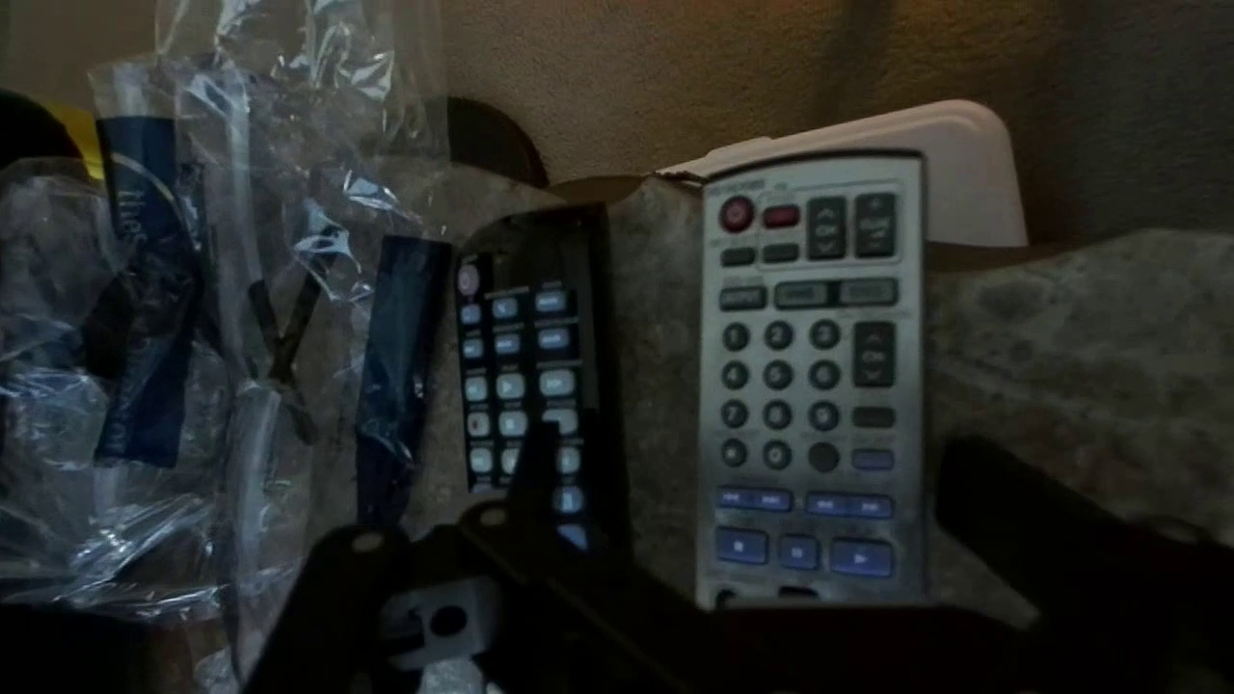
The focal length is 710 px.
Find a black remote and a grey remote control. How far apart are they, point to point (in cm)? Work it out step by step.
Black remote: pixel (533, 302), depth ≈ 19.1 cm
Grey remote control: pixel (812, 413), depth ≈ 16.1 cm
Gap across the image ≈ 7.3 cm
Depth gap = 19.1 - 16.1 = 3.0 cm
Distance = √(gap across the image² + depth gap²) = √(7.3² + 3.0²) = 7.9 cm
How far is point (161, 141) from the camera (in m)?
0.22
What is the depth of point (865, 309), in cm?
15.5
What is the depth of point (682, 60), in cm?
80.7
